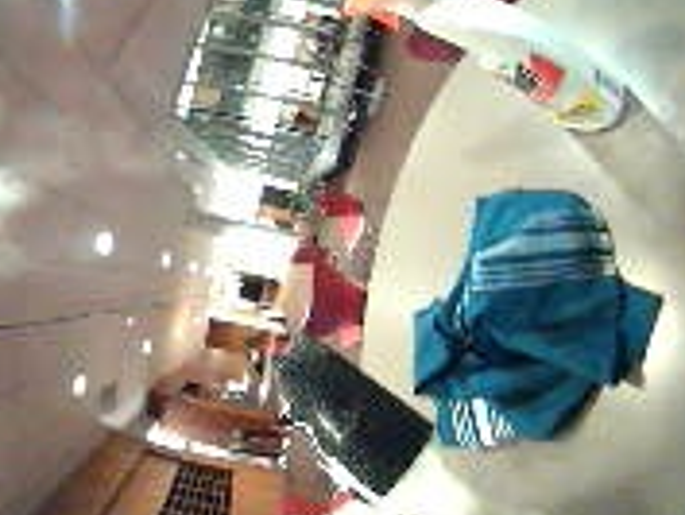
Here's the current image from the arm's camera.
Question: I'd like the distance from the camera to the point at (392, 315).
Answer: 65 centimeters

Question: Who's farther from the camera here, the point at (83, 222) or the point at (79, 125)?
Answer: the point at (83, 222)

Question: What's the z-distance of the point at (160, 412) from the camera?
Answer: 488 centimeters

